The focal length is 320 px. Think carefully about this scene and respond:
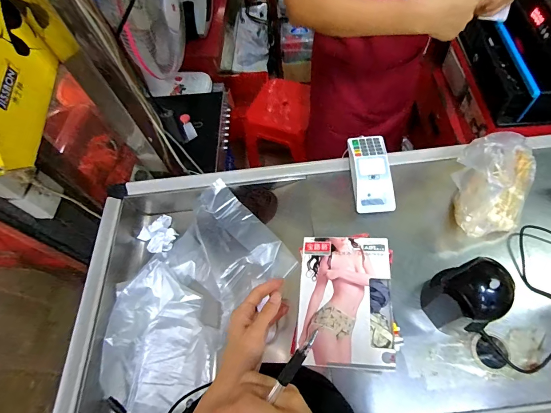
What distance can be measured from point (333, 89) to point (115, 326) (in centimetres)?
70.6

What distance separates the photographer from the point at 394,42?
0.693 metres

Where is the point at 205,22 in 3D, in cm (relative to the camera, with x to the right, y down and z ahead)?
(-28.2, -75.0, 133.5)

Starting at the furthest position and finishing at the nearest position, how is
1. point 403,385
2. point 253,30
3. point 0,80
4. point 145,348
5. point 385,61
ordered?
point 253,30, point 385,61, point 145,348, point 403,385, point 0,80

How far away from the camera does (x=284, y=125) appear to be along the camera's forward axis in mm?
1296

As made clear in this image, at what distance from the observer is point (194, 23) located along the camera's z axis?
130.0cm

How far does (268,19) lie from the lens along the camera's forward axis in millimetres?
1559

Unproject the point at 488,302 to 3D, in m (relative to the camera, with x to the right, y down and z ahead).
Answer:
(0.303, 0.135, 0.434)

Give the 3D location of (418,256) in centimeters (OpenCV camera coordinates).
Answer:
(28.2, 9.8, 61.3)

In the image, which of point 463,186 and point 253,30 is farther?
point 253,30

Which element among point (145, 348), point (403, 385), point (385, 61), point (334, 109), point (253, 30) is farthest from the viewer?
point (253, 30)

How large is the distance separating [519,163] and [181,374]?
2.638 ft

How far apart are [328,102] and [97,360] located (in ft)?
2.443

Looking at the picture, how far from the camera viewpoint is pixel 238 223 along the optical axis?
715 mm

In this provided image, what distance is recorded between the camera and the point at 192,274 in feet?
2.396

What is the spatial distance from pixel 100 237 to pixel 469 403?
2.423ft

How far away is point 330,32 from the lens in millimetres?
563

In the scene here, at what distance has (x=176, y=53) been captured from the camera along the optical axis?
3.771 ft

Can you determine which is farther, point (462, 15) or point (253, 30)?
point (253, 30)

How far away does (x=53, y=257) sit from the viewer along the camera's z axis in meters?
1.416

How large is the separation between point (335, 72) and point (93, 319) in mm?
731

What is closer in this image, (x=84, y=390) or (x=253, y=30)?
(x=84, y=390)

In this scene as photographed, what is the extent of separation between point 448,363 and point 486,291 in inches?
6.44
